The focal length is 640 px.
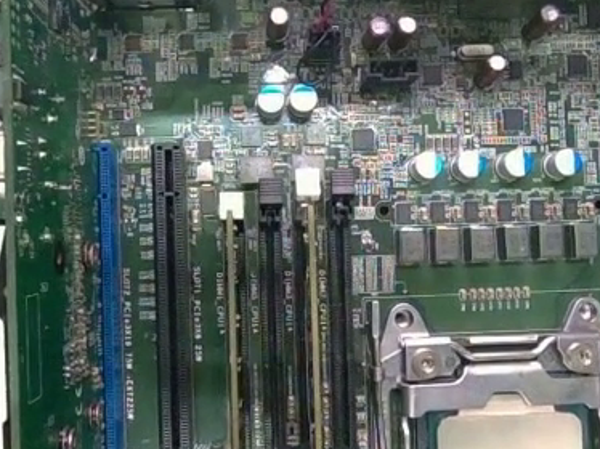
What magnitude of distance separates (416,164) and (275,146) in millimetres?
42

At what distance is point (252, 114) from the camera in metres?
0.190

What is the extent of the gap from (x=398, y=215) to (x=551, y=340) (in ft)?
0.190

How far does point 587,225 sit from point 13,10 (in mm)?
161

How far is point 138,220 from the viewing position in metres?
0.186

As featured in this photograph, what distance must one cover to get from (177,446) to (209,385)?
19 millimetres

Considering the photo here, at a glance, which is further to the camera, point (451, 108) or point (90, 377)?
point (451, 108)

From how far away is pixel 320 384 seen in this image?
17.9 centimetres

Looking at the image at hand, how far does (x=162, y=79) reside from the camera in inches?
7.43

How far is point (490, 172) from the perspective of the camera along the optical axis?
0.193 metres

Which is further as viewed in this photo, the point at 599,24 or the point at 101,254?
the point at 599,24

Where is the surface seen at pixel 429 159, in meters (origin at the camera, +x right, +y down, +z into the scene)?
(0.037, -0.019, 0.184)

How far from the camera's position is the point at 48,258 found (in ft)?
0.434

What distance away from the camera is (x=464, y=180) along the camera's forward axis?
190 mm

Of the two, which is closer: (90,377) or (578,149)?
(90,377)

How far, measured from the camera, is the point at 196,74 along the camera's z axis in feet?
0.621

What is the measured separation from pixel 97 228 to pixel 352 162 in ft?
0.250

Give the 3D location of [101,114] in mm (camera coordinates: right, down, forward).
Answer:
(-59, -33, 187)

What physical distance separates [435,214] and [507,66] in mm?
51

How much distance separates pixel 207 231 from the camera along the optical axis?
187 mm

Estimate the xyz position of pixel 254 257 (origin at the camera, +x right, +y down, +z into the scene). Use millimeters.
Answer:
(-13, 10, 186)
